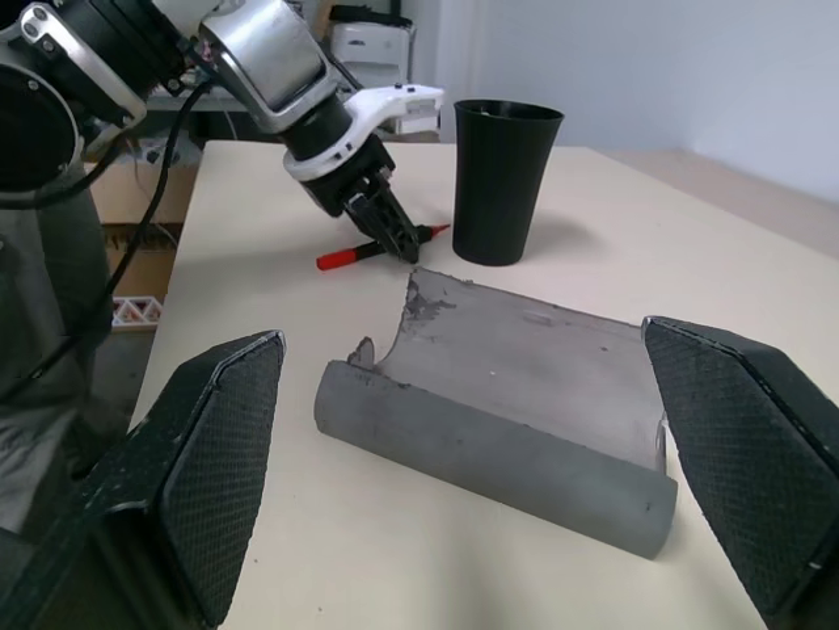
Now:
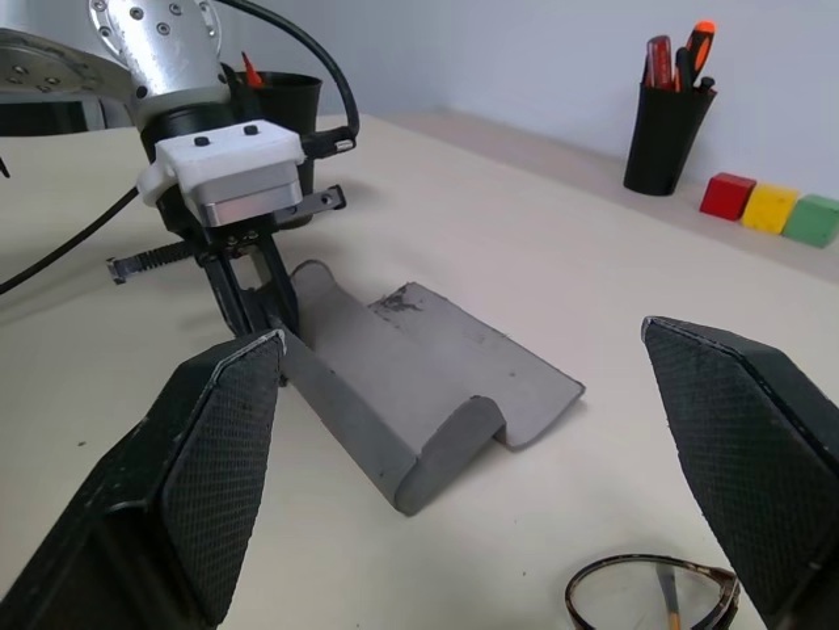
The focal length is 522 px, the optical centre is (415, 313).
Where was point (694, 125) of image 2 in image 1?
out of view
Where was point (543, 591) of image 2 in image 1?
out of view
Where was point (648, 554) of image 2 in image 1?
out of view
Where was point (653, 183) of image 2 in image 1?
out of view
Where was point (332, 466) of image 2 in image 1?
[497, 567]
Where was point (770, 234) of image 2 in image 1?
out of view
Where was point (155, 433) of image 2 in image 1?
on the gripper
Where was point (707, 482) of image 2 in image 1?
on the gripper
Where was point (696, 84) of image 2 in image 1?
out of view
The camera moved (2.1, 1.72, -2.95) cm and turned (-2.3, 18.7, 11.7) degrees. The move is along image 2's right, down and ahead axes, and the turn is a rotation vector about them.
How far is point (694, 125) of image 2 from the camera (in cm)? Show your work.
In image 1: out of view, so can't triangulate
Depth ≈ 57.9 cm
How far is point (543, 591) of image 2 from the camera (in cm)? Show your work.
In image 1: out of view, so can't triangulate
Depth ≈ 18.2 cm
